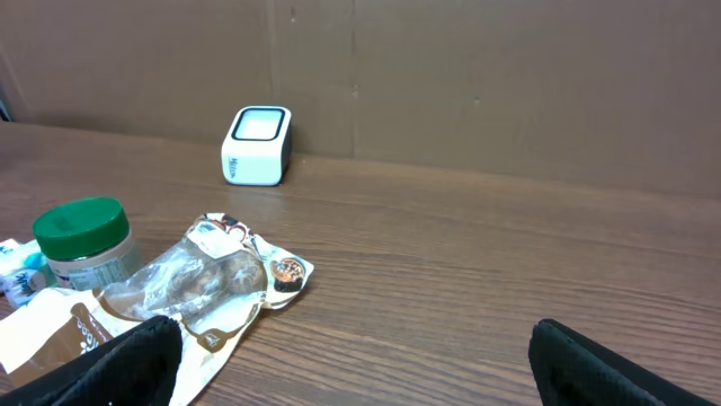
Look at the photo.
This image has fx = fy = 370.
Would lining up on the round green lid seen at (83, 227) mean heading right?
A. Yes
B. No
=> B. No
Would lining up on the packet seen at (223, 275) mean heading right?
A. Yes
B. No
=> B. No
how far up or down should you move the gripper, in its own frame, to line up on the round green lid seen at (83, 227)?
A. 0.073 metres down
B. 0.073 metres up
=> A. 0.073 metres down
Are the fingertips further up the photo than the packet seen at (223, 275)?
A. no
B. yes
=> A. no
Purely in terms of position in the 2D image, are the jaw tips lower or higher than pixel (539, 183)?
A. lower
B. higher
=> A. lower
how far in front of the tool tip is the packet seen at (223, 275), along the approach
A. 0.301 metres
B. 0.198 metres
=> B. 0.198 metres
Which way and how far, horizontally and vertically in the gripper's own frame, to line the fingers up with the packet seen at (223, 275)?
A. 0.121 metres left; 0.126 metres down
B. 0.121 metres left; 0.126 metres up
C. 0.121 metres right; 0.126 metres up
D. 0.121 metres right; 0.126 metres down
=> A. 0.121 metres left; 0.126 metres down
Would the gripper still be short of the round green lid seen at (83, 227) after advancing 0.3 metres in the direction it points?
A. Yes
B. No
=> B. No
